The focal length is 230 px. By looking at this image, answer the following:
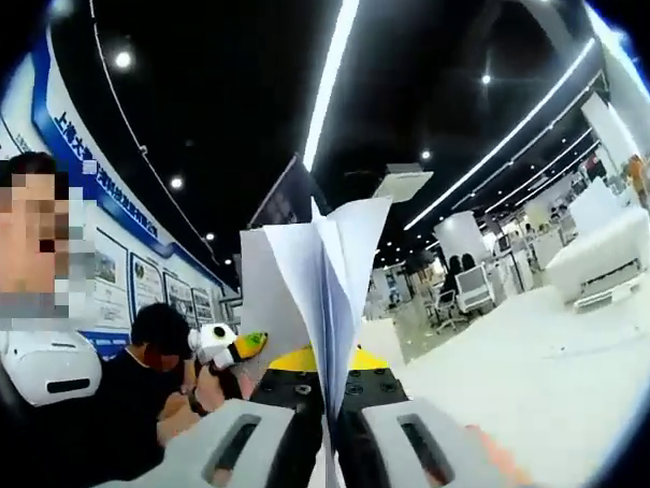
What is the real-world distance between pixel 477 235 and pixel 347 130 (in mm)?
4915

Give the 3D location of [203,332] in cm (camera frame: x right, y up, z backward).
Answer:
(-20.4, -14.9, -32.0)

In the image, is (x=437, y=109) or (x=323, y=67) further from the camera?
(x=437, y=109)

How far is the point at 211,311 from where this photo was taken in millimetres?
3966

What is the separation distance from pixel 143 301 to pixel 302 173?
81.92 inches

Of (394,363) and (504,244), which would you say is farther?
(504,244)

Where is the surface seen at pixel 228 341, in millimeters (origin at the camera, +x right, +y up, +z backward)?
(-162, -162, -328)

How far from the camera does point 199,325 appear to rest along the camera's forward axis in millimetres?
3118

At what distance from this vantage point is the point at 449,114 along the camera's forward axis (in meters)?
2.417

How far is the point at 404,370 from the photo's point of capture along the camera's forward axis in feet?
1.991

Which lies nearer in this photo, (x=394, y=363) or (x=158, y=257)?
(x=394, y=363)

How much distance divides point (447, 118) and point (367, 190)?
5.848ft

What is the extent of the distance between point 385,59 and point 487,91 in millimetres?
1731

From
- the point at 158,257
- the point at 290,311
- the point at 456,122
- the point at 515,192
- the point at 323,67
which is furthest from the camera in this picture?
the point at 515,192

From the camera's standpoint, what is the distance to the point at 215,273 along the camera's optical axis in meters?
4.894

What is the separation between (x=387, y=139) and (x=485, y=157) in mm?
2204

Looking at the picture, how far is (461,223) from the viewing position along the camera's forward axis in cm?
541.5

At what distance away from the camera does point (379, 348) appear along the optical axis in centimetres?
193.6

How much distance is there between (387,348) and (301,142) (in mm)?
2442

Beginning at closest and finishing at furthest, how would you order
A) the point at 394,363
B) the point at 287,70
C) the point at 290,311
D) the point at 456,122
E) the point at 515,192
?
1. the point at 290,311
2. the point at 287,70
3. the point at 394,363
4. the point at 456,122
5. the point at 515,192

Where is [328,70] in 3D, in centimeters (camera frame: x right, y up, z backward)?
(2.0, 131.6, -134.5)

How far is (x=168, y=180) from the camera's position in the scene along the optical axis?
7.466 ft

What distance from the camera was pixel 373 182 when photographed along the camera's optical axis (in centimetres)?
349.5
